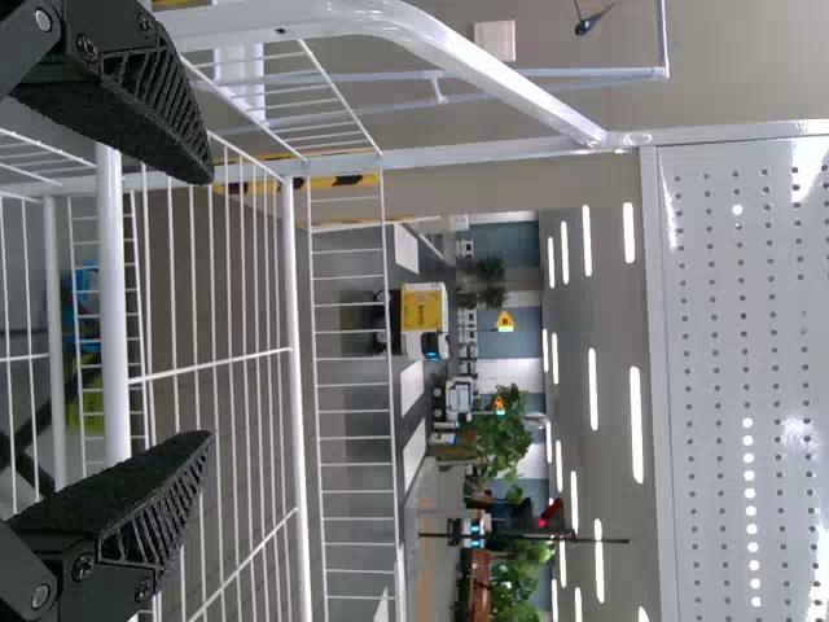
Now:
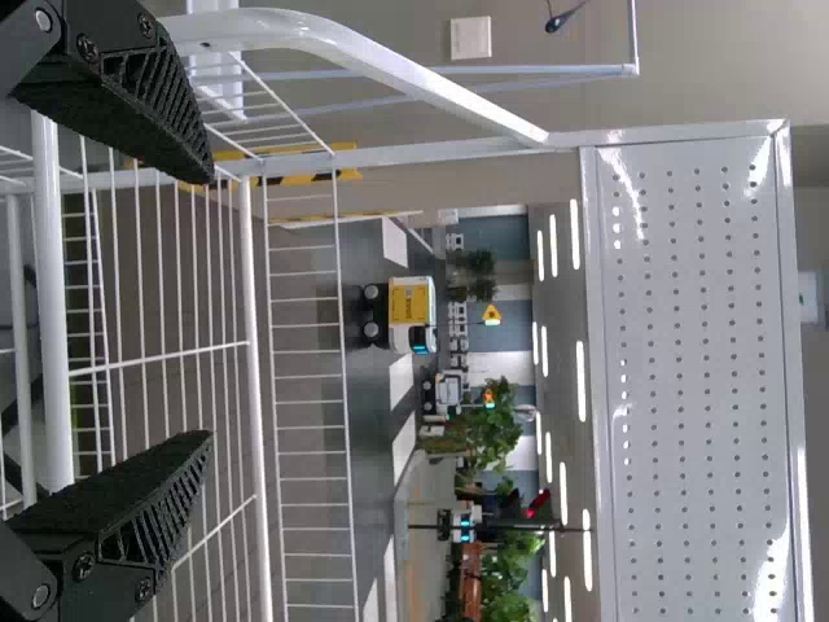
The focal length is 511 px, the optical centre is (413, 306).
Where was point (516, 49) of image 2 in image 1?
[539, 53]
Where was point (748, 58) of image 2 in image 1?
[778, 62]
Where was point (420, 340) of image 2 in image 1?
[432, 346]
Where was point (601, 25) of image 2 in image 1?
[627, 28]
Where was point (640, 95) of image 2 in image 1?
[666, 99]
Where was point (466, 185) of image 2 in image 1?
[486, 191]
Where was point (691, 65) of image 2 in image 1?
[719, 69]
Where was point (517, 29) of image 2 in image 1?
[540, 32]
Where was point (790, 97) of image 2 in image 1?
out of view
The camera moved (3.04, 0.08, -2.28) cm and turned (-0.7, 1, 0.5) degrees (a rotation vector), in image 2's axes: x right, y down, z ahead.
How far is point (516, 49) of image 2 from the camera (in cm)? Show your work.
Same point in image 1: (539, 53)
Lens distortion: small
With the camera's turn undone = (539, 53) rotated by (0.7, -1, -0.5) degrees = (528, 45)
Disparity in x = 528 - 516 = 12 px
Pixels from centre = 528 - 413 = 115 px
Depth = (focal length * move right - pixels from centre * move ahead) / disparity = (511 * 3.04 - 115 * (-2.28)) / 12 = (1553.44 - (-262.2)) / 12 = 1815.64 / 12 = 151.3 cm
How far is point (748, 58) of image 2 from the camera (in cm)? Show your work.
Same point in image 1: (778, 62)
Lens distortion: small
With the camera's turn undone = (778, 62) rotated by (0.7, -1, -0.5) degrees = (765, 54)
Disparity in x = 765 - 748 = 17 px
Pixels from centre = 765 - 413 = 352 px
Depth = (focal length * move right - pixels from centre * move ahead) / disparity = (511 * 3.04 - 352 * (-2.28)) / 17 = (1553.44 - (-802.56)) / 17 = 2356 / 17 = 138.6 cm
